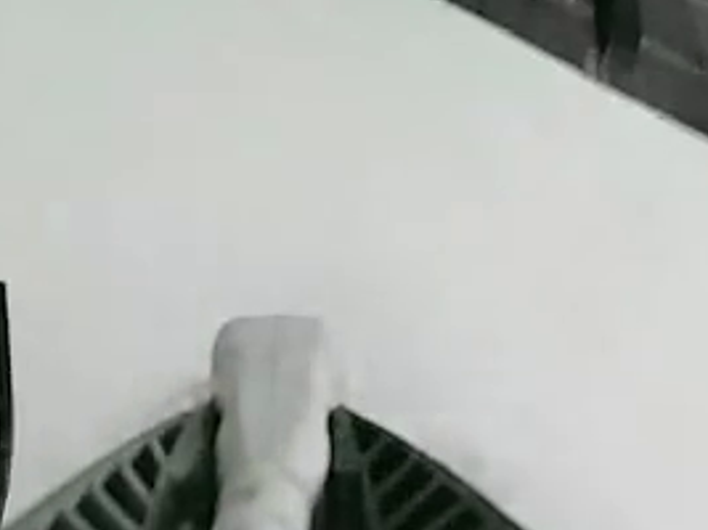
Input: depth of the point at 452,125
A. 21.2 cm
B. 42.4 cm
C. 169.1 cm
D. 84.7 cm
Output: B
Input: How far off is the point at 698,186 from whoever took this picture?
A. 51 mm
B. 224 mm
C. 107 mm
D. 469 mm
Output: D
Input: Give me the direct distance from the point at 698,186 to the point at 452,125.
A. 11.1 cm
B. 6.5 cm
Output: A
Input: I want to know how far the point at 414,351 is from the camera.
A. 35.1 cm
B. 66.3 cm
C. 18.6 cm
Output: A
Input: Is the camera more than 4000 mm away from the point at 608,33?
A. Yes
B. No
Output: B
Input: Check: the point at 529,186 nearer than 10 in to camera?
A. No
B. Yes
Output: A
